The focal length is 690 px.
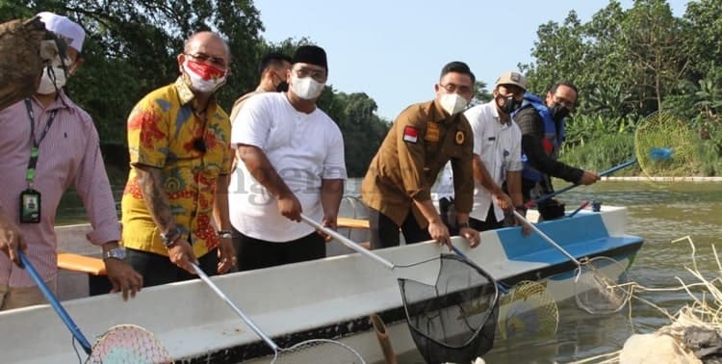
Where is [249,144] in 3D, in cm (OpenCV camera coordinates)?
(-60, -20, 374)

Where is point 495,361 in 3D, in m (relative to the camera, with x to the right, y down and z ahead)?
(0.87, 1.16, 4.48)

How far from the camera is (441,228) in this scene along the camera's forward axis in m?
4.34

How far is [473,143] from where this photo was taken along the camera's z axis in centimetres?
475

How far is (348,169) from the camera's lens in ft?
149

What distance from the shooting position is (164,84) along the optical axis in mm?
18938

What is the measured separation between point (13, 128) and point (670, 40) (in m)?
30.4

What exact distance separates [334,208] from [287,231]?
1.08 feet

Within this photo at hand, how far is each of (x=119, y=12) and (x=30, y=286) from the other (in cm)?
1725

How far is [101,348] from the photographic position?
7.86ft

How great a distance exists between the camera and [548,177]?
6195mm

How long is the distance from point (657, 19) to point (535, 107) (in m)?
25.5

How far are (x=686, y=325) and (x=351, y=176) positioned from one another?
3794cm

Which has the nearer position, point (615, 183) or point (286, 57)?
point (286, 57)

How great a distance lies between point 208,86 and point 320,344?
1.30 metres

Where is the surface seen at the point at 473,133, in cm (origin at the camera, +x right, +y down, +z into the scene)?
(80, -35, 495)

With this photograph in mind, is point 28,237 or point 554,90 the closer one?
point 28,237

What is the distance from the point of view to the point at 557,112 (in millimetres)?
6207

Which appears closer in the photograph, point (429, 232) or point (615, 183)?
point (429, 232)

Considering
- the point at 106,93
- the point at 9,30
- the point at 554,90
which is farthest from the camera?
the point at 106,93

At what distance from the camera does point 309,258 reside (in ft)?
13.2

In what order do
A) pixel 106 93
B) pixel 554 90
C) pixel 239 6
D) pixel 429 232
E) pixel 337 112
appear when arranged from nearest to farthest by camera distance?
pixel 429 232, pixel 554 90, pixel 106 93, pixel 239 6, pixel 337 112

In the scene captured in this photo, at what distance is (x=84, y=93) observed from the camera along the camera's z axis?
15047mm
